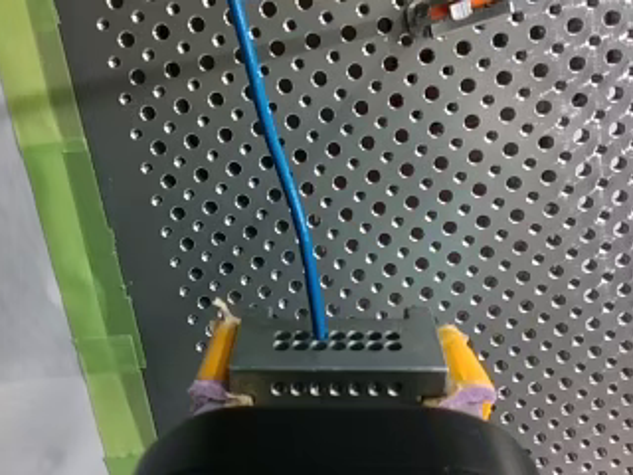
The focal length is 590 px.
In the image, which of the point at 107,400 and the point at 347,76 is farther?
the point at 107,400

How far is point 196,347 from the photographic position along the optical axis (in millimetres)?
392

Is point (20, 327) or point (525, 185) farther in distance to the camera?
point (20, 327)

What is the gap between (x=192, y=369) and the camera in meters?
0.396

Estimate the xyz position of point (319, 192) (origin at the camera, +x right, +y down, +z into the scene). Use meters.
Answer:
(0.002, -0.027, 0.356)

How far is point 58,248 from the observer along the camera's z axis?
37.4cm

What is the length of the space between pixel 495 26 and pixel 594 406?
255 mm

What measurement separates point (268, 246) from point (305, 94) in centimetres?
9.5

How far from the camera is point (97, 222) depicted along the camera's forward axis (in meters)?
0.367

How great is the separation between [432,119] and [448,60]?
0.108ft

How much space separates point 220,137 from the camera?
35.1 centimetres

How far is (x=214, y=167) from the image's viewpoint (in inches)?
13.92

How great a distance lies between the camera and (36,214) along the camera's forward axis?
36.9 centimetres

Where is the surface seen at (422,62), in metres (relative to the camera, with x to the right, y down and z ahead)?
(0.059, -0.097, 0.332)

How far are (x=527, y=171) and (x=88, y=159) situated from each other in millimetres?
257

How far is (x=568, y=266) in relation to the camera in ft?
1.192

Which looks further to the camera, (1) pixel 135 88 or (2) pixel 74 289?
(2) pixel 74 289
